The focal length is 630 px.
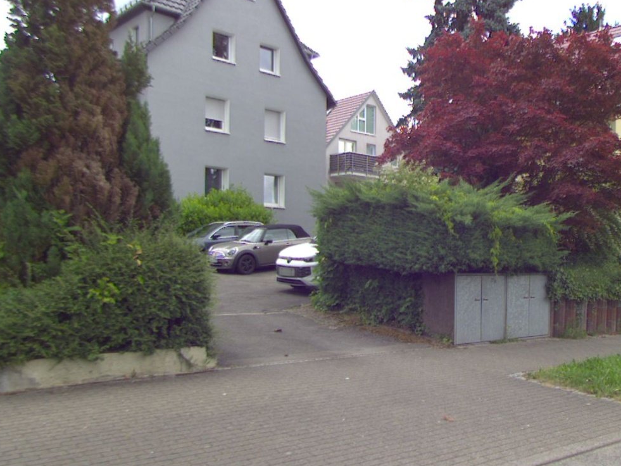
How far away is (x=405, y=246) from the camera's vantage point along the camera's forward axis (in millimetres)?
11023

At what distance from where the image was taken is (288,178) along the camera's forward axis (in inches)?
1147

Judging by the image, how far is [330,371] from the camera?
7998 millimetres

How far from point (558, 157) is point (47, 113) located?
9012mm

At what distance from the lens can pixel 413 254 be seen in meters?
10.8

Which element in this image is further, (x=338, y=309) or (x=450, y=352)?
(x=338, y=309)

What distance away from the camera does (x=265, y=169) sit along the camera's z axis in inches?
1116

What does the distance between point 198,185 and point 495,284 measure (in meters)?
17.3

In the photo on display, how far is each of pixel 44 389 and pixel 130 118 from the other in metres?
3.63

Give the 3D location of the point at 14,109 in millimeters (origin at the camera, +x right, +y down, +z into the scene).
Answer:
(-3599, -1444, 8269)

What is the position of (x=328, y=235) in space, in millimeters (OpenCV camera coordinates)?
(392, 66, 13112)

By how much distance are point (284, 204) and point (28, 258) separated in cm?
2130

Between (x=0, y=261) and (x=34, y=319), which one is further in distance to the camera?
(x=0, y=261)

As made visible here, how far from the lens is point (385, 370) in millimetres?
8215

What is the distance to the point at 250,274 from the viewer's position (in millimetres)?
19202

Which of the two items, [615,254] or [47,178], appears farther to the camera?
[615,254]

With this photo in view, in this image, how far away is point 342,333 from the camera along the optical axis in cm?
1105

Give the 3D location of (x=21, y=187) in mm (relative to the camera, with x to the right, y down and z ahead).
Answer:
(-3415, -508, 7975)

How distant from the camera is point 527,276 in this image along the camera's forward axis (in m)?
11.7

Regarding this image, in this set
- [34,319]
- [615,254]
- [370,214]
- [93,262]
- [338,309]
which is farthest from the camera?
[615,254]

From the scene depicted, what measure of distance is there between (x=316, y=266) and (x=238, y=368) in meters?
5.35

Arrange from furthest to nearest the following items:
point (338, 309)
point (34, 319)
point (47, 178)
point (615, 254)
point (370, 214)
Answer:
point (615, 254) → point (338, 309) → point (370, 214) → point (47, 178) → point (34, 319)

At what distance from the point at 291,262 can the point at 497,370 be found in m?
7.52
